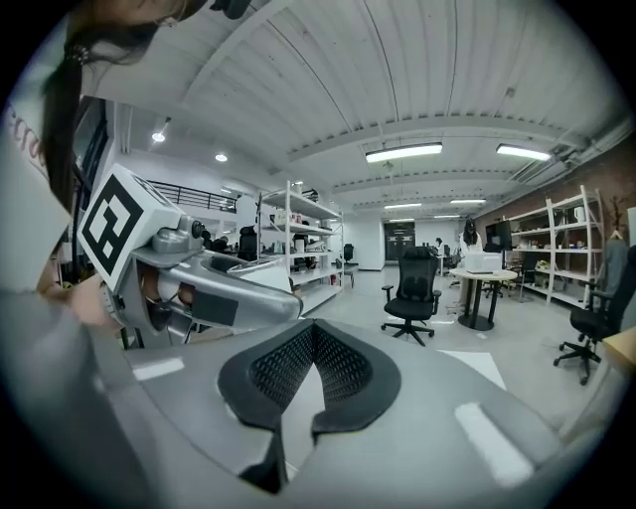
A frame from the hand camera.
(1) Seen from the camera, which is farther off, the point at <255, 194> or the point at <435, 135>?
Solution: the point at <255, 194>
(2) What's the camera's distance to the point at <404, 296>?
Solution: about 1.5 metres
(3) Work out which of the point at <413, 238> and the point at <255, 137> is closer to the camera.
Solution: the point at <255, 137>
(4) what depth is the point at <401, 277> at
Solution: about 1.5 metres
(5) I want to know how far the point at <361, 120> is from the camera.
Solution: about 1.4 metres
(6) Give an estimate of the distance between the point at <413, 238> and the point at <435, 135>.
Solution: about 3.6 metres
